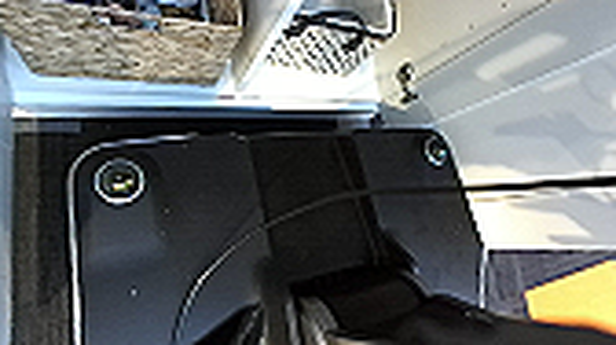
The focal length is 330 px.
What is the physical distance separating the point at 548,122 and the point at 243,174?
51.0 centimetres

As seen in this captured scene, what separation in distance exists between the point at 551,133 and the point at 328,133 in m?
0.377

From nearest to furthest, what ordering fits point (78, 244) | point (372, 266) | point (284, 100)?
1. point (78, 244)
2. point (372, 266)
3. point (284, 100)

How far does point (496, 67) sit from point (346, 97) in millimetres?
334

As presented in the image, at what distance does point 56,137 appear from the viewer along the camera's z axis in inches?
23.97

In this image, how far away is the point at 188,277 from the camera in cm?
39.9

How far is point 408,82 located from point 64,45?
675 mm

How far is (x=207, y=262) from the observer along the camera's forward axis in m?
0.413

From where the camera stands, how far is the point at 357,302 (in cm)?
39.5

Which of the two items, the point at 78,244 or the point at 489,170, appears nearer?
the point at 78,244

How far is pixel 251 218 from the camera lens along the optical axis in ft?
1.494

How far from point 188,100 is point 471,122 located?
57.2 cm

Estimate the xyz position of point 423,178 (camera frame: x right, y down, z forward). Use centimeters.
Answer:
(22.4, -0.7, 61.3)

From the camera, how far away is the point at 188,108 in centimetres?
66.7

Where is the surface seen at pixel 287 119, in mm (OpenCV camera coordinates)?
(-40, -155, 820)

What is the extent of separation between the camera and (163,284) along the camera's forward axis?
38.5 cm

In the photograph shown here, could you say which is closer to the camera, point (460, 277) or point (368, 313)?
point (368, 313)

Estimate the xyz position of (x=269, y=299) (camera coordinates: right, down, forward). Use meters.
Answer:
(-0.043, 0.149, 0.418)

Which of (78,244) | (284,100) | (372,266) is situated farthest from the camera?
(284,100)

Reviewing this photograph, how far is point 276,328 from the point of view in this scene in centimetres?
40.3

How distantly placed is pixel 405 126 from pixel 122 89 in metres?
0.627

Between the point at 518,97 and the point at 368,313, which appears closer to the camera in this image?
the point at 368,313

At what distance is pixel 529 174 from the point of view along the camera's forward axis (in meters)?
0.592
